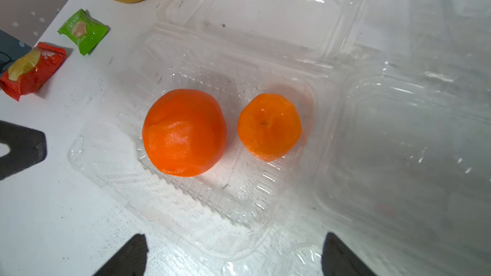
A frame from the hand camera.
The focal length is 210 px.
* **tool tip to the red-orange snack packet at (31,70) (cm):** 40
* **tool tip to the green packet at (85,31) (cm):** 38
